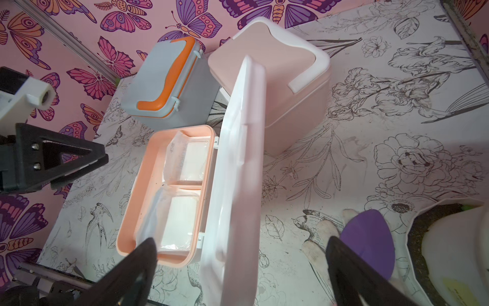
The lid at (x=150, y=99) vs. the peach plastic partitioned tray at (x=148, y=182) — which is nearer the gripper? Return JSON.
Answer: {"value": "peach plastic partitioned tray"}
